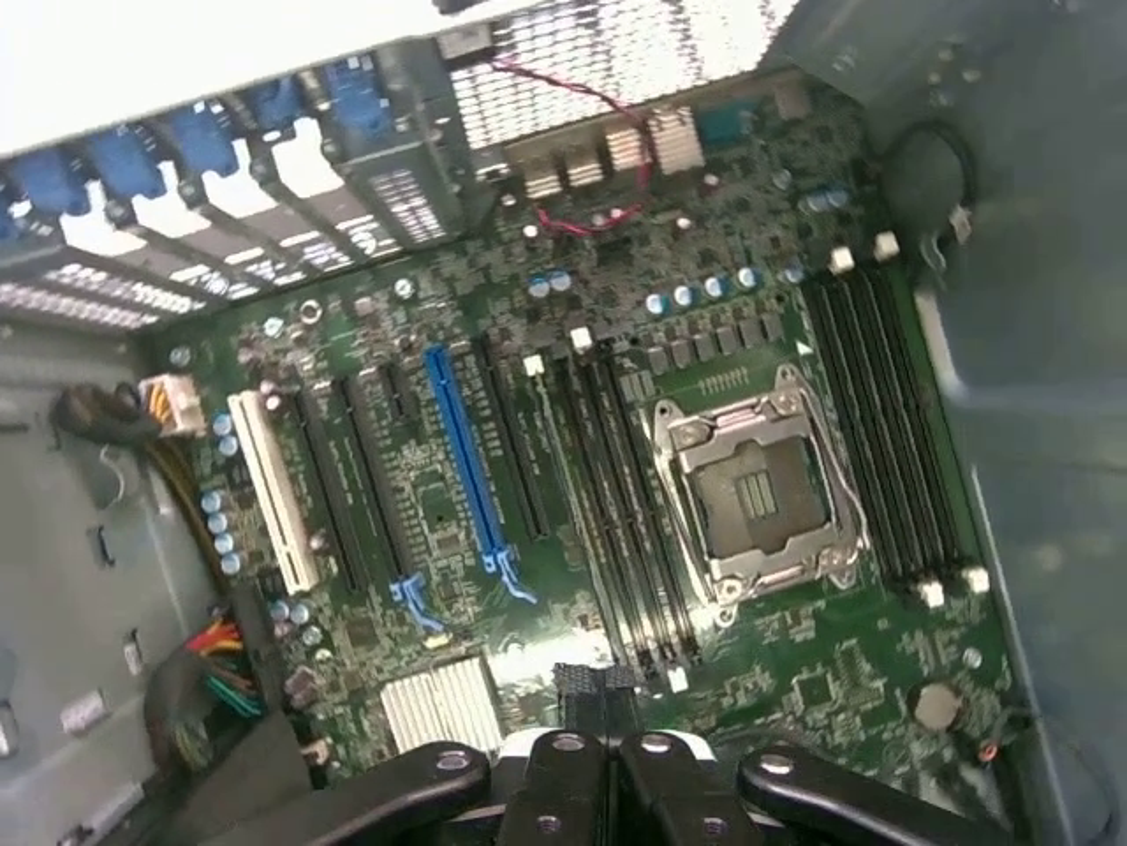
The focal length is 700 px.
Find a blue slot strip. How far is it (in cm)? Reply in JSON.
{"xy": [499, 559], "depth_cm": 29.0}
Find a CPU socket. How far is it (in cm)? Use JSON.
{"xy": [768, 515], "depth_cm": 30.4}
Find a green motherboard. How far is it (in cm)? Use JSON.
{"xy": [464, 397], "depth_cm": 30.2}
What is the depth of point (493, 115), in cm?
23.6
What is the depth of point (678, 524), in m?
0.301
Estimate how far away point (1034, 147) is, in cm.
21.5
